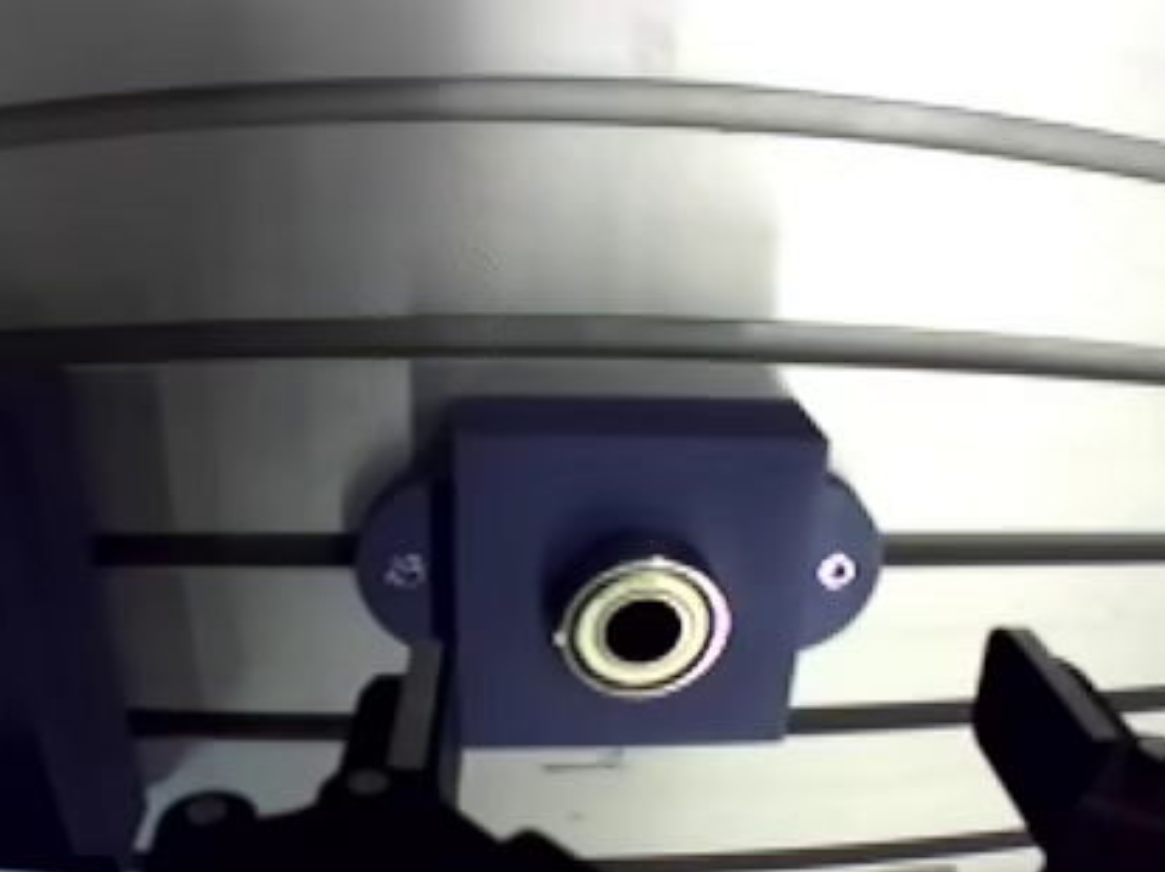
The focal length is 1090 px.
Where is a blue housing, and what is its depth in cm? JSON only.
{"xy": [507, 524], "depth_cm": 21.6}
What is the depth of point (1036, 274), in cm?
21.9
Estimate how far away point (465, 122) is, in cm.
20.2
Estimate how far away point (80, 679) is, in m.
0.23
